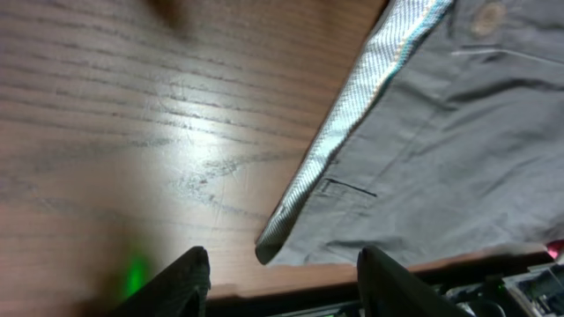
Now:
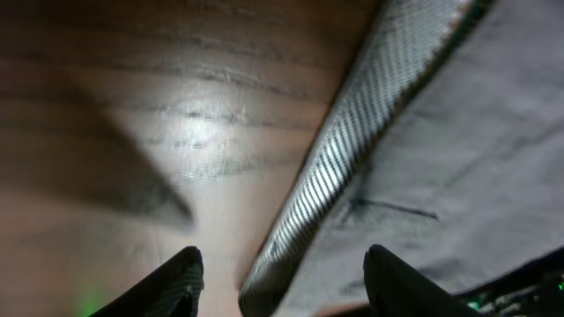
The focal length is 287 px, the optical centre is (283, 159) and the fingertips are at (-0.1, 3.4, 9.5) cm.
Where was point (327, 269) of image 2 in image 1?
[313, 221]
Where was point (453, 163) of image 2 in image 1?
[380, 162]
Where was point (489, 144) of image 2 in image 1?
[397, 153]
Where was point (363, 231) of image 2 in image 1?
[334, 199]
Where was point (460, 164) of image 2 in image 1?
[385, 163]
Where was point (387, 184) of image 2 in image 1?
[346, 172]
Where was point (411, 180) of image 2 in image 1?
[359, 171]
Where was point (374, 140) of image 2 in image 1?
[339, 147]
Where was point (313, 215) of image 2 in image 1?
[307, 188]
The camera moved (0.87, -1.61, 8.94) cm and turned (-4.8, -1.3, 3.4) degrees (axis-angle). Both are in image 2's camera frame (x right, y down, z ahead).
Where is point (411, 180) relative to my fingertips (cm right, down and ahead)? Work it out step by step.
In image 1: (359, 171)
Lens distortion: small
Without the rotation = (359, 171) rotated by (4.8, 1.3, -3.4) degrees = (366, 142)
Disparity in x = 366 - 411 = -45 px
Pixels from centre = 366 - 283 = 83 px
Depth = (focal length * move right - pixels from centre * move ahead) / disparity = (287 * 0.87 - 83 * 8.94) / (-45) = (249.69 - 742.02) / (-45) = -492.33 / (-45) = 10.9 cm
Right of the camera = (x - centre x) * depth / focal length = (411 - 283) * 10.9 / 287 = 4.9 cm
Down from the camera = (y - centre y) * depth / focal length = (180 - 159) * 10.9 / 287 = 0.8 cm
Offset = (right, down, depth) - fingertips = (4.9, 0.8, 10.9) - (-0.1, 3.4, 9.5) = (5.0, -2.6, 1.4) cm
Would the fingertips close on that exact spot? no
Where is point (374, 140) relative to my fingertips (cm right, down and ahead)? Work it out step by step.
In image 1: (339, 147)
Lens distortion: small
Without the rotation = (339, 147) rotated by (4.8, 1.3, -3.4) degrees = (345, 119)
Disparity in x = 345 - 374 = -29 px
Pixels from centre = 345 - 283 = 62 px
Depth = (focal length * move right - pixels from centre * move ahead) / disparity = (287 * 0.87 - 62 * 8.94) / (-29) = (249.69 - 554.28) / (-29) = -304.59 / (-29) = 10.5 cm
Right of the camera = (x - centre x) * depth / focal length = (374 - 283) * 10.5 / 287 = 3.3 cm
Down from the camera = (y - centre y) * depth / focal length = (140 - 159) * 10.5 / 287 = -0.7 cm
Offset = (right, down, depth) - fingertips = (3.3, -0.7, 10.5) - (-0.1, 3.4, 9.5) = (3.4, -4.1, 1.0) cm
Would the fingertips close on that exact spot? no
